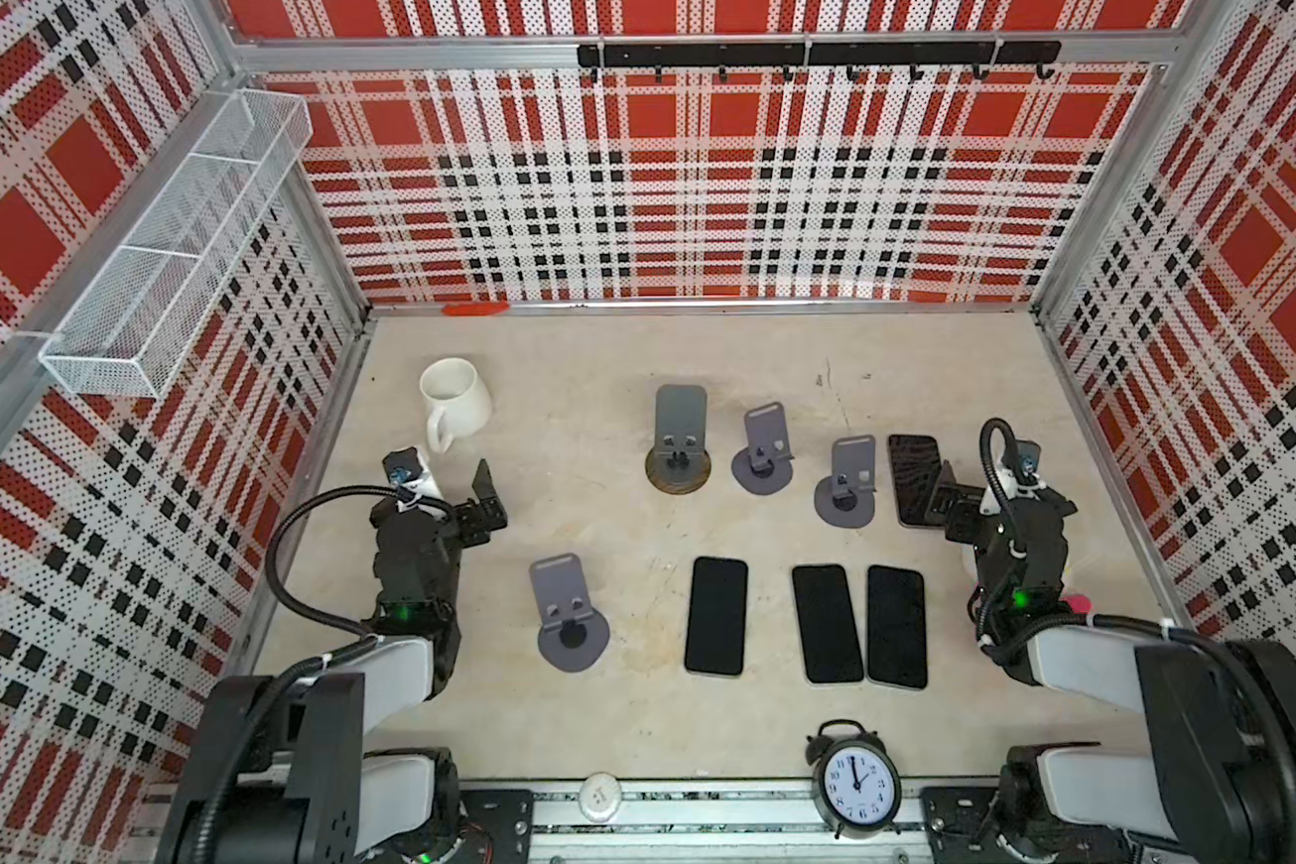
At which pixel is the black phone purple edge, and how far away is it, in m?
(830, 636), 0.875 m
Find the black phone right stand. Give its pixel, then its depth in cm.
(896, 616), 88.9 cm
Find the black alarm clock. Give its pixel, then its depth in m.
(858, 788), 0.749 m
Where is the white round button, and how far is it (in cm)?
(598, 795), 76.2 cm
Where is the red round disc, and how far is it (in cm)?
(461, 309), 129.8 cm
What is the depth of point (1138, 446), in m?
1.039
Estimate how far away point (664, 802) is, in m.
0.779
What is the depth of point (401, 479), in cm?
74.1
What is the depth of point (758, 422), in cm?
96.0
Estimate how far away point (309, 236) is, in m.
1.104
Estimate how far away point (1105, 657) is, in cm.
55.9
